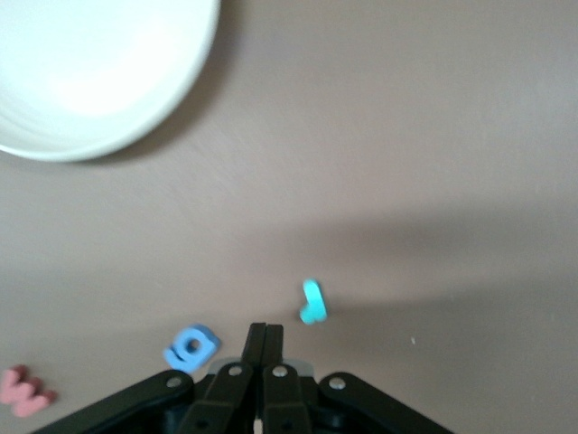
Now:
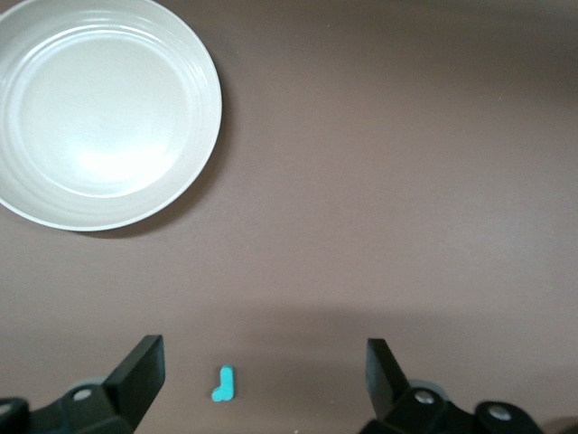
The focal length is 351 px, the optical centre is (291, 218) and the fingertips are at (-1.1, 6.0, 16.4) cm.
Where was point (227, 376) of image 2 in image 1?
[313, 291]
